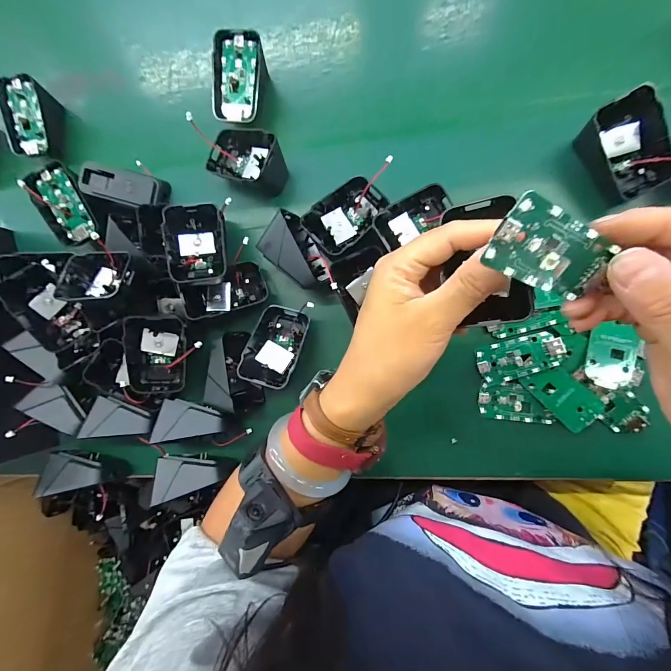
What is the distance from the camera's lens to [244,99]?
304 millimetres

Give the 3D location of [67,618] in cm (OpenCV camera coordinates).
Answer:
(-44.9, 47.4, 56.2)

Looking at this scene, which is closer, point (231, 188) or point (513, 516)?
point (513, 516)

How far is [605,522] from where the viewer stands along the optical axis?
15.47 inches

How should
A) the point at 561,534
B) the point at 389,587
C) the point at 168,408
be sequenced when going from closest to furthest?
1. the point at 389,587
2. the point at 561,534
3. the point at 168,408

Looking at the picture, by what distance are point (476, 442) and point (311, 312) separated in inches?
7.35

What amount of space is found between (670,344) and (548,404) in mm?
146

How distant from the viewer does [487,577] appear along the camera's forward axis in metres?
0.187

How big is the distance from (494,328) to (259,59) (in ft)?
1.015

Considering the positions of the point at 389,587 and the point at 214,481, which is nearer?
the point at 389,587

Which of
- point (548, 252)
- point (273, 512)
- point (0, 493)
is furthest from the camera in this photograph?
point (0, 493)

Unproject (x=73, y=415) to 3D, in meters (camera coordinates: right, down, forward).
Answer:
(-0.236, 0.072, 0.303)

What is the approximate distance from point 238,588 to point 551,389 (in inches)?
10.64

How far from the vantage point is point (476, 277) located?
168 mm

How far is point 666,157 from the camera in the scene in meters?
0.240

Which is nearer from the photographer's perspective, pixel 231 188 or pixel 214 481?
pixel 214 481

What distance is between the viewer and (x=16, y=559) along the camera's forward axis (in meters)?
0.503

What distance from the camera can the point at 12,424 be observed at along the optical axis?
29.1 centimetres

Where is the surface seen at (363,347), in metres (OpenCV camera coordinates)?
(0.016, 0.007, 0.189)

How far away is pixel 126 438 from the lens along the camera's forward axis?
1.084 ft

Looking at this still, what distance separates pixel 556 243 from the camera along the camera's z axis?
5.60 inches

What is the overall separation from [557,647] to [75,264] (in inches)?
15.89

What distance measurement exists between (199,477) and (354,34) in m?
0.423
